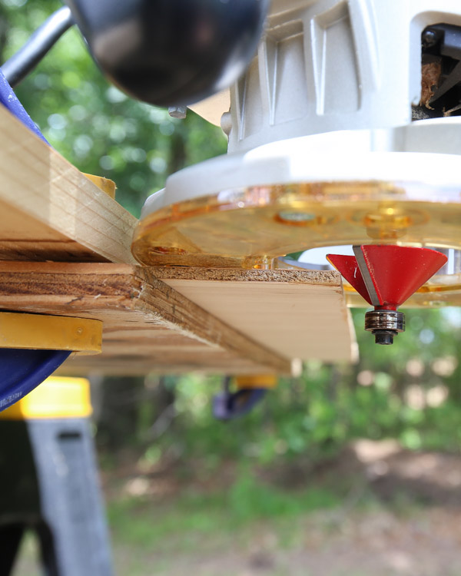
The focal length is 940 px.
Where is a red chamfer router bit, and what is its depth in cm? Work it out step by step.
Location: (386, 281)
Edge pixels: (365, 329), (406, 247)
Span in the image = sqrt((406 - 365)^2 + (329 - 247)^2) = 92 px
Physical span ≈ 2.9 cm
Distance = focal length * physical span / span in the image = 940 * 2.9 / 92 = 29.6 cm
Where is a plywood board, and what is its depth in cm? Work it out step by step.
Location: (275, 307)
Edge pixels: (155, 270), (353, 333)
Span in the image = sqrt((353 - 155)^2 + (333 - 270)^2) = 208 px
Physical span ≈ 7.6 cm
Distance = focal length * physical span / span in the image = 940 * 7.6 / 208 = 34.3 cm
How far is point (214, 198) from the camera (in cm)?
24.4
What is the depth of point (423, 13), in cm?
26.9
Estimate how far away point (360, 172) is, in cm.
23.5
